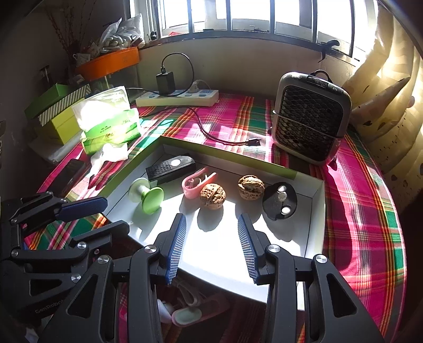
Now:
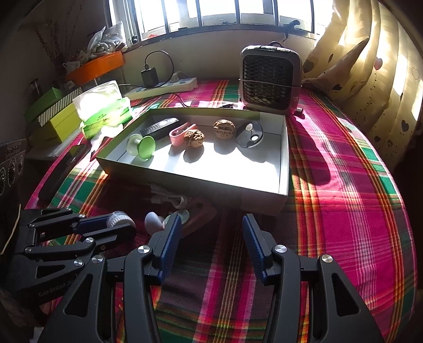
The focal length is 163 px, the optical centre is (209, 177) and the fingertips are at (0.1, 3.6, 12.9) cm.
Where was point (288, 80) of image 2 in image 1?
[333, 128]
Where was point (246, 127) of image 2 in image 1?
[277, 190]
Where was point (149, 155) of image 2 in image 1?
[155, 207]
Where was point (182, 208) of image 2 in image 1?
[194, 306]
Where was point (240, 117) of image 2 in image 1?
[271, 172]
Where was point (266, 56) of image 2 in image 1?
[314, 92]
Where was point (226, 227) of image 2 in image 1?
[237, 317]
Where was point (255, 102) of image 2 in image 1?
[289, 145]
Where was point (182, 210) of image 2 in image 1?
[194, 308]
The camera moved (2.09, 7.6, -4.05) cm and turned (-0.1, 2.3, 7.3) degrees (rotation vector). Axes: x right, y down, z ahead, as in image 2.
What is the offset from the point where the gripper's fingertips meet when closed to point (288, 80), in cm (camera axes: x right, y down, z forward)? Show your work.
Same point in image 1: (333, 128)
Lens distortion: too large to triangulate
Depth ≈ 21.3 cm
Right of the camera ≈ 13.1 cm
Down from the camera ≈ -16.1 cm
From the fingertips = (right, down, depth) − fingertips = (13.1, -16.1, 21.3) − (0.1, 3.6, 12.9) = (13.0, -19.7, 8.4) cm
Is that point where the fingertips would close? no
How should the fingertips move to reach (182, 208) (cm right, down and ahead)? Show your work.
Same point in image 1: (194, 306)
Lens distortion: too large to triangulate
Depth ≈ 13.9 cm
Right of the camera = (x − centre x) × depth / focal length = (182 − 209) × 13.9 / 163 = -2.3 cm
Down from the camera = (y − centre y) × depth / focal length = (208 − 177) × 13.9 / 163 = 2.6 cm
From the fingertips = (right, down, depth) − fingertips = (-2.3, 2.6, 13.9) − (0.1, 3.6, 12.9) = (-2.4, -1.0, 1.0) cm
Is that point where the fingertips would close? maybe
